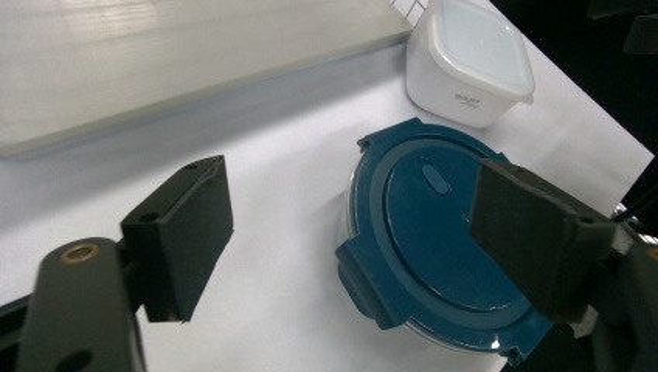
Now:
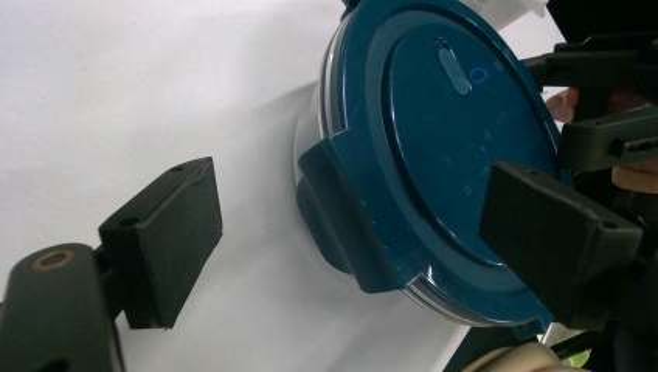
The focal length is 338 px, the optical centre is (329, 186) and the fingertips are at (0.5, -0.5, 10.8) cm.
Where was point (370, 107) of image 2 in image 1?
[372, 219]
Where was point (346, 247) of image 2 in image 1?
[368, 302]
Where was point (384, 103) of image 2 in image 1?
[384, 213]
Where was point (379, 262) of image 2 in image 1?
[385, 310]
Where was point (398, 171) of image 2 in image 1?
[396, 255]
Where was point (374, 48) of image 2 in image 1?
[376, 177]
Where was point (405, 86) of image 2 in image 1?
[398, 199]
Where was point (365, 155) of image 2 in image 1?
[370, 249]
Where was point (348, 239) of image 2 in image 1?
[366, 298]
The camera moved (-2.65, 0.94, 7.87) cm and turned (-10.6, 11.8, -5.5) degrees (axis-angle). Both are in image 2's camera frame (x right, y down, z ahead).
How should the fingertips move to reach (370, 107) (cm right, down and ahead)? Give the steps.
In image 1: (372, 219)
Lens distortion: small
With the camera's turn undone = (372, 219) rotated by (10.6, -11.8, 5.5) degrees = (302, 157)
Shift in x = 302 - 370 = -68 px
Pixels from centre = 302 - 329 = -27 px
Depth = (focal length × move right - pixels from centre × move ahead) / shift = (338 × (-2.65) - (-27) × 7.87) / (-68) = (-895.7 - (-212.49)) / (-68) = -683.21 / (-68) = 10.0 cm
Right of the camera = (x - centre x) × depth / focal length = (370 - 329) × 10.0 / 338 = 1.2 cm
Down from the camera = (y - centre y) × depth / focal length = (107 - 186) × 10.0 / 338 = -2.3 cm
From the fingertips = (right, down, depth) - fingertips = (1.2, -2.3, 10.0) - (0.5, -0.5, 10.8) = (0.7, -1.8, -0.8) cm
Between the fingers? no
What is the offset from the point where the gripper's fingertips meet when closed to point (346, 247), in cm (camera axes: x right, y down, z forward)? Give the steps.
In image 1: (368, 302)
Lens distortion: small
With the camera's turn undone = (368, 302) rotated by (10.6, -11.8, 5.5) degrees = (290, 235)
Shift in x = 290 - 346 = -56 px
Pixels from centre = 290 - 329 = -39 px
Depth = (focal length × move right - pixels from centre × move ahead) / shift = (338 × (-2.65) - (-39) × 7.87) / (-56) = (-895.7 - (-306.93)) / (-56) = -588.77 / (-56) = 10.5 cm
Right of the camera = (x - centre x) × depth / focal length = (346 - 329) × 10.5 / 338 = 0.5 cm
Down from the camera = (y - centre y) × depth / focal length = (247 - 186) × 10.5 / 338 = 1.9 cm
From the fingertips = (right, down, depth) - fingertips = (0.5, 1.9, 10.5) - (0.5, -0.5, 10.8) = (0.0, 2.4, -0.3) cm
Between the fingers? no
